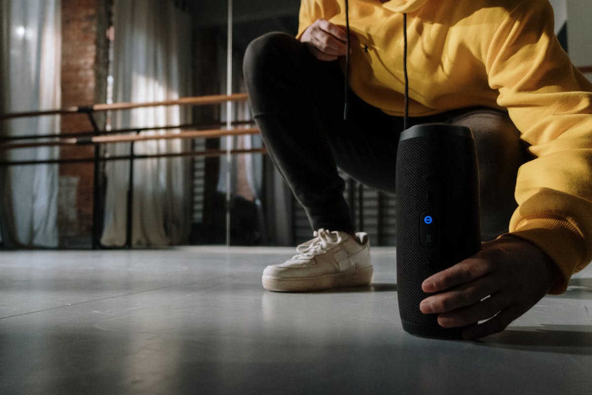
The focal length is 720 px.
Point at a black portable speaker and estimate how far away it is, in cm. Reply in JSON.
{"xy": [432, 214], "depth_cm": 81.1}
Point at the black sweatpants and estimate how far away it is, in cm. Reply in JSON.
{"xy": [359, 139], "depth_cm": 144.9}
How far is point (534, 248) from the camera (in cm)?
80.3
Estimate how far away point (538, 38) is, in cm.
98.6
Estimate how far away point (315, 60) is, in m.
1.43
